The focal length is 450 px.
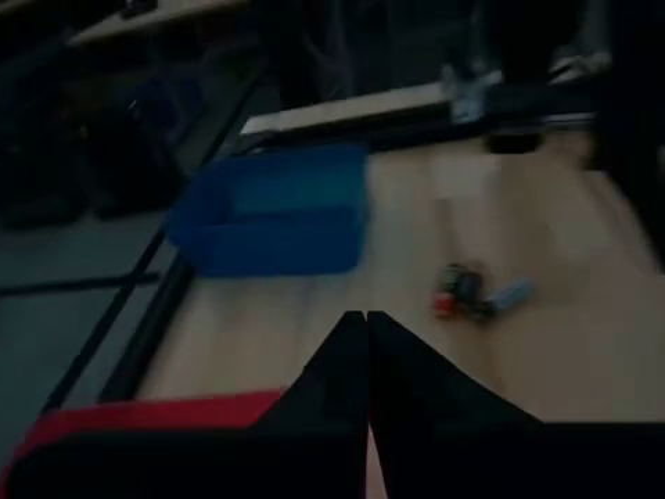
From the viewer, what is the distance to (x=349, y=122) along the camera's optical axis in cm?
62.0

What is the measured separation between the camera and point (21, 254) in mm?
2343

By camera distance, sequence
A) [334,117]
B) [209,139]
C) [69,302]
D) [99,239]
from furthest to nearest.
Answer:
[209,139]
[99,239]
[69,302]
[334,117]

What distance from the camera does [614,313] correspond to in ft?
1.026

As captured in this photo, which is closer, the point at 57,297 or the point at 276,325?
the point at 276,325

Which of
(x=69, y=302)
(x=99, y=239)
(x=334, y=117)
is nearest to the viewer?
(x=334, y=117)

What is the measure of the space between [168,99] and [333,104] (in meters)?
2.874

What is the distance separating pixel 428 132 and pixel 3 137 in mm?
2680

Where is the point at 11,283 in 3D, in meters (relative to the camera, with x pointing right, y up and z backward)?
(-1.561, -0.165, -2.143)

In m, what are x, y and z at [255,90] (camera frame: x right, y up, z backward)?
(-0.595, 1.227, -3.468)

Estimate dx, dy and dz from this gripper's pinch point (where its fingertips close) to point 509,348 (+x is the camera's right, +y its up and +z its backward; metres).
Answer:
(0.114, -0.049, -0.202)

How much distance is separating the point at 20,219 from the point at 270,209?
2.683 m

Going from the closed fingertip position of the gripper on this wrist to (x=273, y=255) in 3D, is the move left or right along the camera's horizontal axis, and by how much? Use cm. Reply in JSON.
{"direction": "left", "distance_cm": 6.3}

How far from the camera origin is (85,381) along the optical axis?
149.7cm

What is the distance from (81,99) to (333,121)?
10.205ft

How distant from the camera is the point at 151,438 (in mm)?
35

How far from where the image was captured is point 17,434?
4.706 ft

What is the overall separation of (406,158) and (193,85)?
3.214m

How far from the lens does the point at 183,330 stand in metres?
0.400

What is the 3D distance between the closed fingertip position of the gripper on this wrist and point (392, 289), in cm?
27.5

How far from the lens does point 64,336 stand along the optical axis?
1760mm

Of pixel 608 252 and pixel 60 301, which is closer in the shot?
pixel 608 252

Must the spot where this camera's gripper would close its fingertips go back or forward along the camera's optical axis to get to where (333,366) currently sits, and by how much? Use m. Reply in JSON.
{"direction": "back", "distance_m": 0.034}

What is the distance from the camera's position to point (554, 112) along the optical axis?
0.254 m

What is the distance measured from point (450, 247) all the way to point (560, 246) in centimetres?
8.9

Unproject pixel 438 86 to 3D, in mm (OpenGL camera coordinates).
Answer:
(152, 234, -648)
